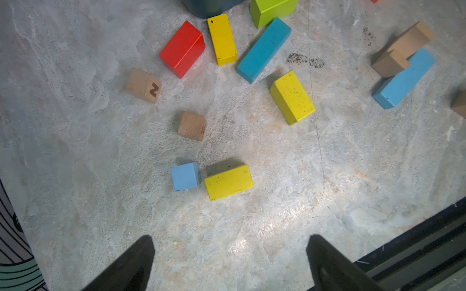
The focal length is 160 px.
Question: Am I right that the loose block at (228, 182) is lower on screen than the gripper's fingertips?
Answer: Nope

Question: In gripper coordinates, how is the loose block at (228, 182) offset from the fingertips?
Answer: Left: 0.1 in / down: 1.6 in / forward: 4.0 in

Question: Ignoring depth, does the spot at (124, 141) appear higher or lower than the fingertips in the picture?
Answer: Higher

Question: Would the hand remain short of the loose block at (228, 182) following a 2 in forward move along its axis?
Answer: Yep

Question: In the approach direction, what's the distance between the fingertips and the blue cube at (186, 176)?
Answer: 4.1 in

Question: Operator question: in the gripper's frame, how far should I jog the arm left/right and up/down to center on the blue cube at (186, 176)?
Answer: Left: 2.2 in / down: 1.4 in

